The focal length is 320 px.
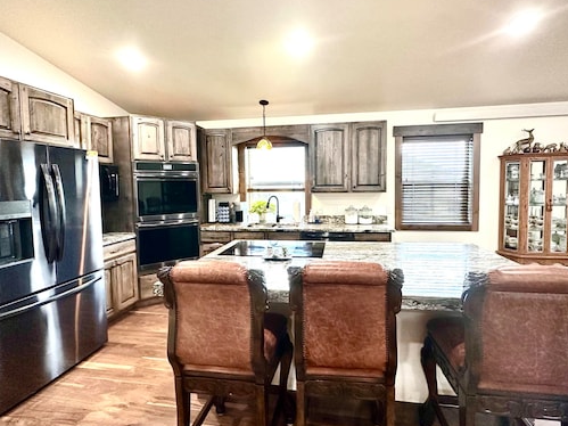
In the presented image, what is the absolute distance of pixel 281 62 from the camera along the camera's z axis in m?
3.16

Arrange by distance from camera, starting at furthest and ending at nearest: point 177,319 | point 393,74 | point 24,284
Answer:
point 393,74 → point 24,284 → point 177,319

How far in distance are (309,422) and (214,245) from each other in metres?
2.69

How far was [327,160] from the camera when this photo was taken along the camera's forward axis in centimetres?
426

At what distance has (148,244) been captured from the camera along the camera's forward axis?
3.83m

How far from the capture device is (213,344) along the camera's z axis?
1.46m

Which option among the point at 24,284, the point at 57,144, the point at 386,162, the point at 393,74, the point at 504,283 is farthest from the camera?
the point at 386,162

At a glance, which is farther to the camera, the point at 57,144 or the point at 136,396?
the point at 57,144

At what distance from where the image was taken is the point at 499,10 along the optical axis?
2351 millimetres

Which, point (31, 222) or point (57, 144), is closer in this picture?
point (31, 222)

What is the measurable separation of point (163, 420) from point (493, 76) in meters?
4.25

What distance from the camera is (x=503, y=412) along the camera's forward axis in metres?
1.35

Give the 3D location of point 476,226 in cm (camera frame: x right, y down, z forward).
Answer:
(256, 17, 416)

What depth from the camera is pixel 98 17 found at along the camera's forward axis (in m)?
2.65

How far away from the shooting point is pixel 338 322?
54.1 inches

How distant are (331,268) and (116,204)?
3281mm

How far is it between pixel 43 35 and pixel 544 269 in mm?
4112

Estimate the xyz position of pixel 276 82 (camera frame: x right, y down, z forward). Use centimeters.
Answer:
(-8, -148, 355)

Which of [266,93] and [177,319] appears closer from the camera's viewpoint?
[177,319]

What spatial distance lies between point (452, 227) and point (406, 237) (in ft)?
1.97

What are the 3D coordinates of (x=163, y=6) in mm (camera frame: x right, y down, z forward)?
(-952, -1641, 2480)

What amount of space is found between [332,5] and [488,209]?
130 inches

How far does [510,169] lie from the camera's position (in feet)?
12.6
